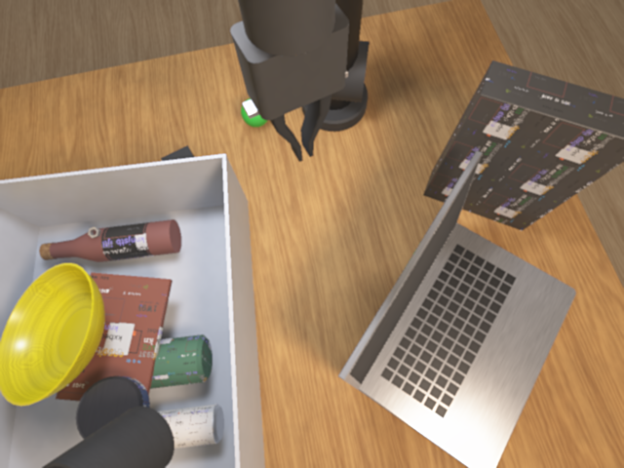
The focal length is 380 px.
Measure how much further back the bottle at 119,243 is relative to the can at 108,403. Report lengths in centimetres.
The bottle at 119,243 is farther by 13.9 cm.
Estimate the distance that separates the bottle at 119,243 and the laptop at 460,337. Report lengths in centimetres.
Close to 58.6 cm.
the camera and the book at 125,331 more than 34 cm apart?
yes
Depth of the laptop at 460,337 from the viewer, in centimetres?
Its depth is about 61.6 cm.
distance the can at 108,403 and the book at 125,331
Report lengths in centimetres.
Approximately 10.2 cm.
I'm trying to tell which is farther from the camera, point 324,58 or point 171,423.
Point 171,423, by depth.
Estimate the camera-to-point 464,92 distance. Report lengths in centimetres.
It's 78.6 cm away.
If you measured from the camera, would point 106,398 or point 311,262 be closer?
It's point 106,398.
